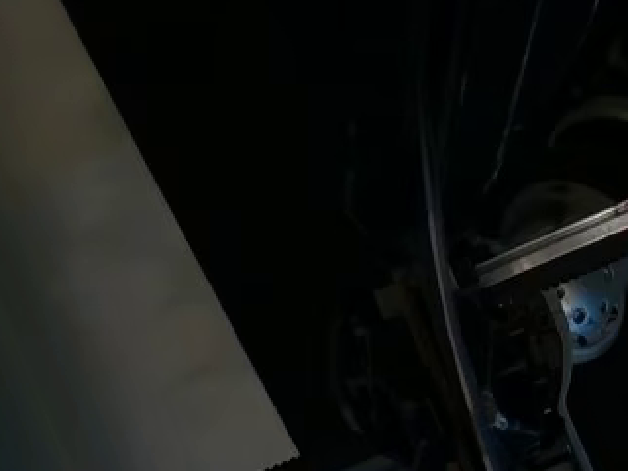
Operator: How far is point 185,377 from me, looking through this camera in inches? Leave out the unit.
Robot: 29.5
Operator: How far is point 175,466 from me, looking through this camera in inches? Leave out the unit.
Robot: 28.2
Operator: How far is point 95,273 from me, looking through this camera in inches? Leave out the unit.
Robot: 30.6
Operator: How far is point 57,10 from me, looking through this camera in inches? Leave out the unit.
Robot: 34.6
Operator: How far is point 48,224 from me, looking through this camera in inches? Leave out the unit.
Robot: 31.0
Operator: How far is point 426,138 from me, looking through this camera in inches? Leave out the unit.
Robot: 3.0
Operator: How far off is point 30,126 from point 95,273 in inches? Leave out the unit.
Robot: 6.9
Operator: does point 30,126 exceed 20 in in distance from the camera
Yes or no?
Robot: yes
